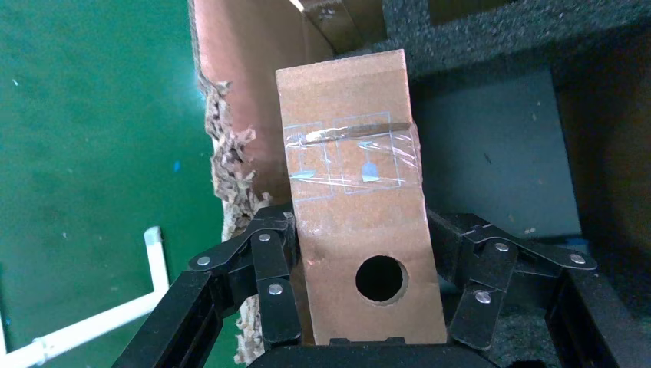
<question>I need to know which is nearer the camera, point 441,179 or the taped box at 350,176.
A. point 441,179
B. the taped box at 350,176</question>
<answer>B</answer>
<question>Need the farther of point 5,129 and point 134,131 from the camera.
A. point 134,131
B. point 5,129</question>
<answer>B</answer>
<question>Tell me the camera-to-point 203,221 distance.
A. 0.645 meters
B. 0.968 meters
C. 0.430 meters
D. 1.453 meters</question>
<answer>C</answer>
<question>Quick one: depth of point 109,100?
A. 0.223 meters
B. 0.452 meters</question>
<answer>B</answer>
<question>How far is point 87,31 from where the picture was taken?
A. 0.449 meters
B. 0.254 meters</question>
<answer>A</answer>
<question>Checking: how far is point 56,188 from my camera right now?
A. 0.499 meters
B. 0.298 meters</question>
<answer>A</answer>
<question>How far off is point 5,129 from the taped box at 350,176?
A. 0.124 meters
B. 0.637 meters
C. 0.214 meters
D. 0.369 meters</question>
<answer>B</answer>
